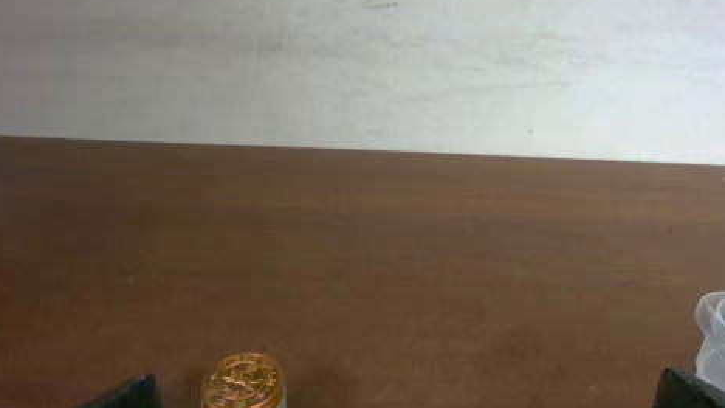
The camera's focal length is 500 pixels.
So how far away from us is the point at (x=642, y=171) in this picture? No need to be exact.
23 in
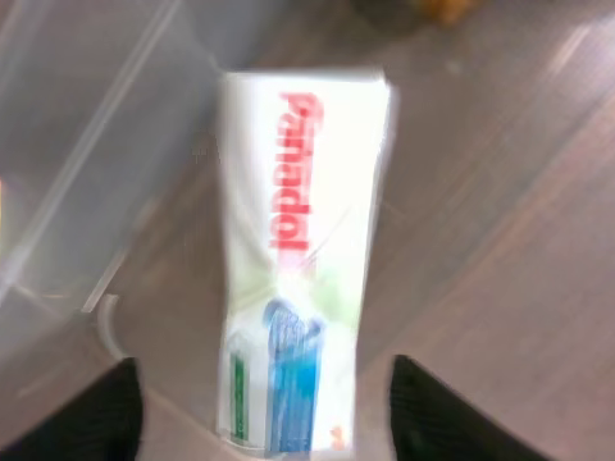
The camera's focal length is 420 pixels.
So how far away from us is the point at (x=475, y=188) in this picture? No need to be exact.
6 in
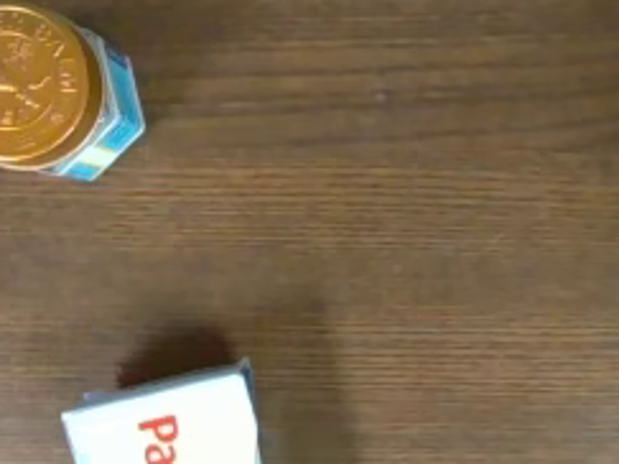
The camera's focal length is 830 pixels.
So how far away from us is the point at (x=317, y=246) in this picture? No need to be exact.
10 in
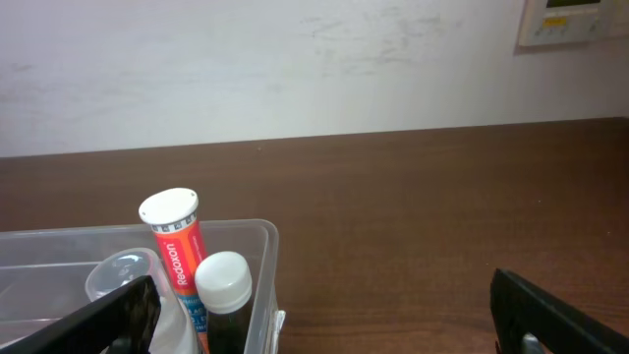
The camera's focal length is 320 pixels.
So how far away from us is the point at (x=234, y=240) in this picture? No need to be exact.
10 in
